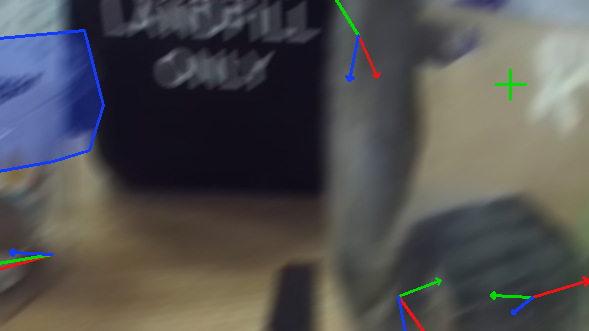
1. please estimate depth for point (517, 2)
6.4 inches
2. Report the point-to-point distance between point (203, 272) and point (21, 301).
3.5 inches
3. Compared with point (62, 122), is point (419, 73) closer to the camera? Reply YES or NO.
YES
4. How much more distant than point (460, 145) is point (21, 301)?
11.2 inches
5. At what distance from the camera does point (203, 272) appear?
16.4 inches
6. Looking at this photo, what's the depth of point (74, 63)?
15.7 inches
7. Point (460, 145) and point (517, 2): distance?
2.6 inches
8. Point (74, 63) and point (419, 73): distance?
12.6 inches
